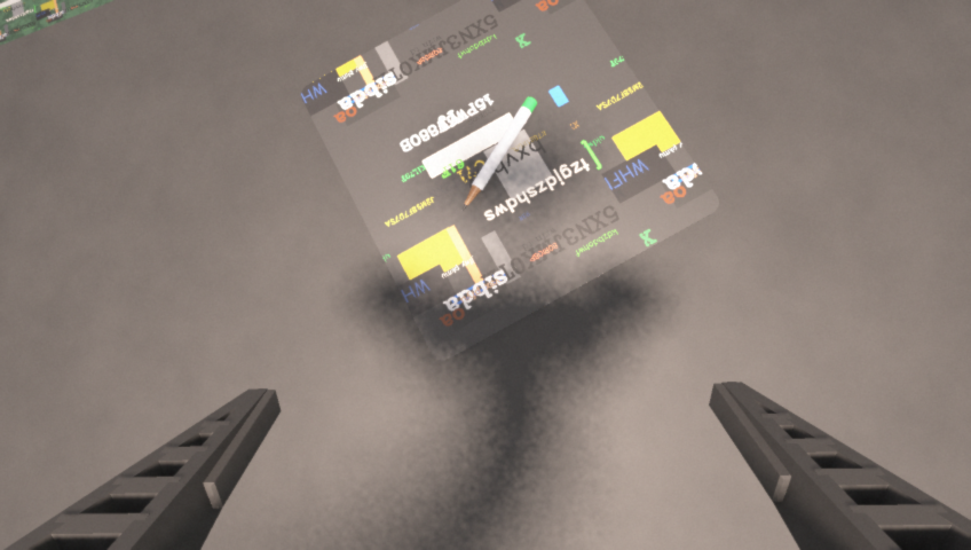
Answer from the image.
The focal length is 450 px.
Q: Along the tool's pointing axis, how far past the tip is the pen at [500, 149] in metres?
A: ~0.288m
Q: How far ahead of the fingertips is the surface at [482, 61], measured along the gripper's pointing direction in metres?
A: ~0.343m
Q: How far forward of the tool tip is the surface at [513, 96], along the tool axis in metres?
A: ~0.323m
